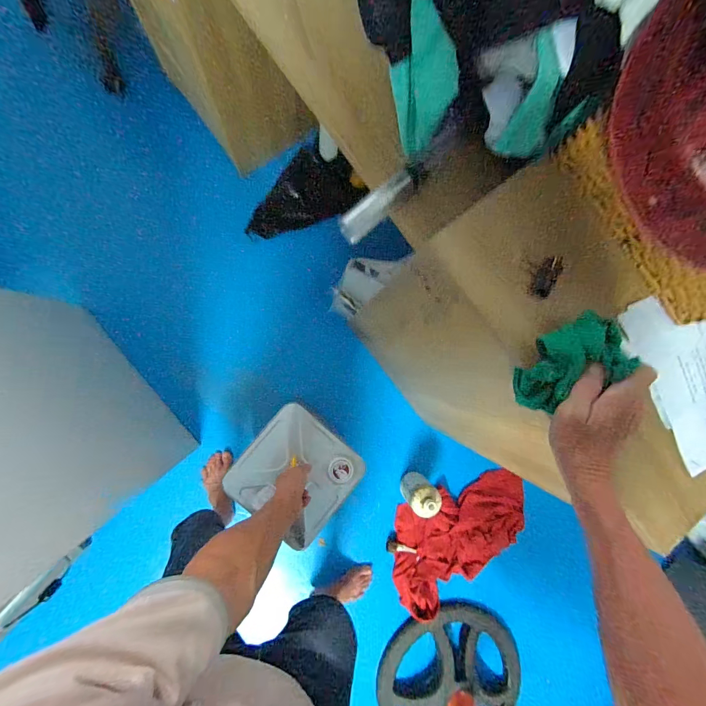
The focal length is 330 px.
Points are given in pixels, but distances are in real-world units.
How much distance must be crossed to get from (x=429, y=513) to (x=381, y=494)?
248mm

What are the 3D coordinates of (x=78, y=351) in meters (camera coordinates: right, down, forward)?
(-0.593, -0.004, 0.722)

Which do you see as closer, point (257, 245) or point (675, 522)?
point (675, 522)

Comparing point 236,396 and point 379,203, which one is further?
point 236,396

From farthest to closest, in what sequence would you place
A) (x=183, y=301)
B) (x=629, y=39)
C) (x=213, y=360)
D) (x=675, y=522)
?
(x=213, y=360), (x=183, y=301), (x=675, y=522), (x=629, y=39)

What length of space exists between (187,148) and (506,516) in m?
1.634

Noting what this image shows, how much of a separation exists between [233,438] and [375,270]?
0.749 meters

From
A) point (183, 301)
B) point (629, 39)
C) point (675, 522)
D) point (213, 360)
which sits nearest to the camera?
point (629, 39)

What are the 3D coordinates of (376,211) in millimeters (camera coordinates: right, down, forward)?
(29, -170, 402)

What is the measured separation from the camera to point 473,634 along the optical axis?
1153 mm

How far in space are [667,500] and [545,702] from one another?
4.038 ft

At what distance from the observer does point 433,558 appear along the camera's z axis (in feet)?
3.821

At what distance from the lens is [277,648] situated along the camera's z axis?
2.039 ft

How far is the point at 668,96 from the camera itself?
303 mm

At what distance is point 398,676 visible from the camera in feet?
3.764

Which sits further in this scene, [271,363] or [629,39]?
[271,363]

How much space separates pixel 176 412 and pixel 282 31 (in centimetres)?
97.2

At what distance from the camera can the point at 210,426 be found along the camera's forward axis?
1.115 metres

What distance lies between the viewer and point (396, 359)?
1157mm

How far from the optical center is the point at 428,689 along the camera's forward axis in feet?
3.691

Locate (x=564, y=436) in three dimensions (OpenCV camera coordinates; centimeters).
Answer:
(21.3, 8.4, 33.8)

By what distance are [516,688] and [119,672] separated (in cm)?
153.6

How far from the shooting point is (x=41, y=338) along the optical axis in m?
0.646
